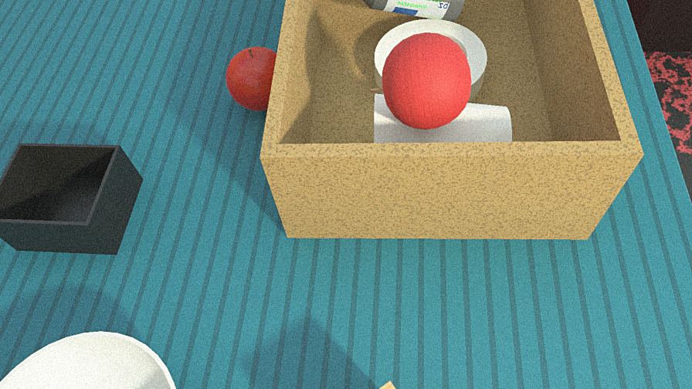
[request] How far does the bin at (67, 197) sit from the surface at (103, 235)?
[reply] 90 millimetres
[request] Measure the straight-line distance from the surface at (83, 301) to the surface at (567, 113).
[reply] 452 millimetres
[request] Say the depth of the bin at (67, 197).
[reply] 510 millimetres
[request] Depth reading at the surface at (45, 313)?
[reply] 448 millimetres
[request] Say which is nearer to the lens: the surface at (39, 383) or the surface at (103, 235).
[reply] The surface at (39, 383)
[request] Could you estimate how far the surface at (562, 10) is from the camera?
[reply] 478 millimetres
